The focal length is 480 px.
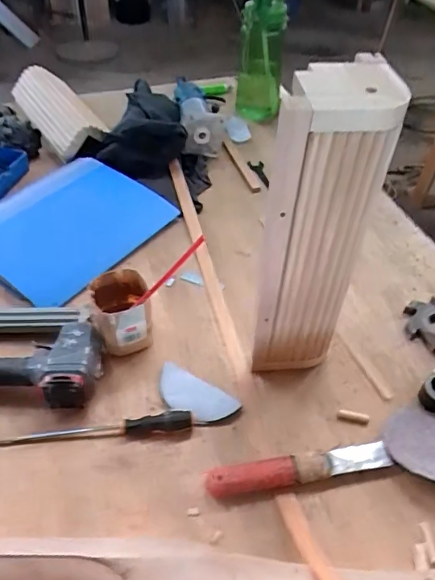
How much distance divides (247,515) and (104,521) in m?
0.157

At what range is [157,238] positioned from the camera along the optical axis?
81.3 centimetres

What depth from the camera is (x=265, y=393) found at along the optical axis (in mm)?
642

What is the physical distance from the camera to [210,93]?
1.181 meters

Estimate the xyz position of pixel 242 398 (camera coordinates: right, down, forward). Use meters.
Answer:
(0.033, 0.143, 0.637)

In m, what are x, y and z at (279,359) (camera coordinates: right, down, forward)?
(0.082, 0.093, 0.645)

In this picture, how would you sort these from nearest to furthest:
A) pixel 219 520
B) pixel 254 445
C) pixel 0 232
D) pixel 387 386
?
pixel 219 520 → pixel 254 445 → pixel 387 386 → pixel 0 232

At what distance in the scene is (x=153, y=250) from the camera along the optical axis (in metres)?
0.784

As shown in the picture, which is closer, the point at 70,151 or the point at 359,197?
the point at 359,197

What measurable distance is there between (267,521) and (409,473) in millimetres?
179

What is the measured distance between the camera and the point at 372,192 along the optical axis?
18.53 inches

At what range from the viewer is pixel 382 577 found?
1.512 ft

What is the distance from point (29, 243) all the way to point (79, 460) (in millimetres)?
465

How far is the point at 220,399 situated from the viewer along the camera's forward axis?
24.28 inches

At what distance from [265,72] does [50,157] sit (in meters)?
0.559

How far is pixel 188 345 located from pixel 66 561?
30.8 cm

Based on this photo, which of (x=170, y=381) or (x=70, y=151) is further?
(x=70, y=151)

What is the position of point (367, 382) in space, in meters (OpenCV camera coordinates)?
(0.202, 0.124, 0.651)

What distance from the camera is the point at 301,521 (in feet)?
1.717

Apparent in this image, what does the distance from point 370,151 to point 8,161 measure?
72.2 cm

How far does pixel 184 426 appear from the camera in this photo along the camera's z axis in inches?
23.18

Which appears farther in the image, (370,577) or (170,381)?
(170,381)

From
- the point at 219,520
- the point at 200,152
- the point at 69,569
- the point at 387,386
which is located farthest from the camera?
the point at 200,152
